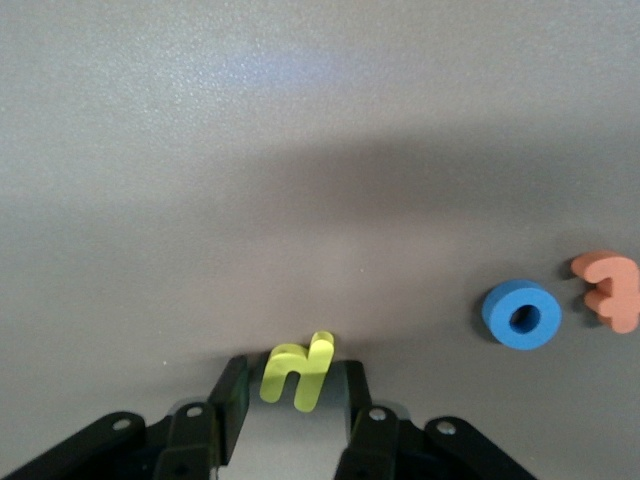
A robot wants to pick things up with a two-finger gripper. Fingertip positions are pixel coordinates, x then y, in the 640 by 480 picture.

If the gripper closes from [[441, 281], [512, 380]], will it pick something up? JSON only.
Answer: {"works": false, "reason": "slips"}

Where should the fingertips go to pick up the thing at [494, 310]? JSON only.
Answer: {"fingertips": [[499, 363], [545, 257]]}

